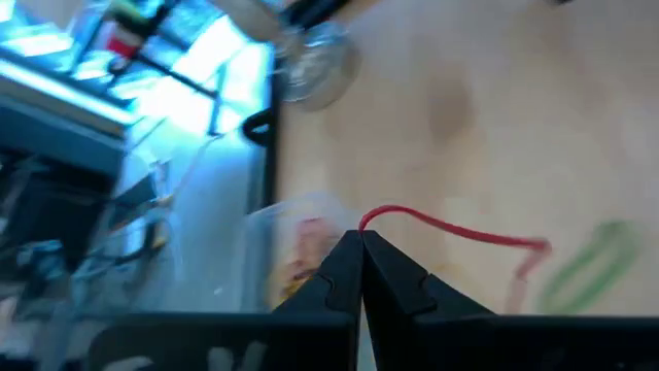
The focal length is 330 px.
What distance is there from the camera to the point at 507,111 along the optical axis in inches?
11.34

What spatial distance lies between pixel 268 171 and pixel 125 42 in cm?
205.3

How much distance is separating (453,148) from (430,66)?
0.106m

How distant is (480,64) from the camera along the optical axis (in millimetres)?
319

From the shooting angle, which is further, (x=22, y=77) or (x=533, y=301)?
(x=22, y=77)

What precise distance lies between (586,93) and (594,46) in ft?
0.129

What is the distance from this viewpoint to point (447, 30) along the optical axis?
1.173 feet

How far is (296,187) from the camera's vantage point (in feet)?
1.494

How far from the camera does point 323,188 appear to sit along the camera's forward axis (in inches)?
16.44

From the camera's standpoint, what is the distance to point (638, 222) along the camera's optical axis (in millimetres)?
209

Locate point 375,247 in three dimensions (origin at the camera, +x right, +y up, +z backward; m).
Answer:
(0.012, -0.016, -0.091)

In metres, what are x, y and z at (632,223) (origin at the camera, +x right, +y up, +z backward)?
(0.192, -0.021, -0.211)

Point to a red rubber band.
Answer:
[452,229]

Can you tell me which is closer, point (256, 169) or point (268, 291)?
point (268, 291)

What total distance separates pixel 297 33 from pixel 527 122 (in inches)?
11.79

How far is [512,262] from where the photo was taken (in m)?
0.251

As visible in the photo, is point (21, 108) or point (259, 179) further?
point (21, 108)

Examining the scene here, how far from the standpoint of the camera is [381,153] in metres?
0.371
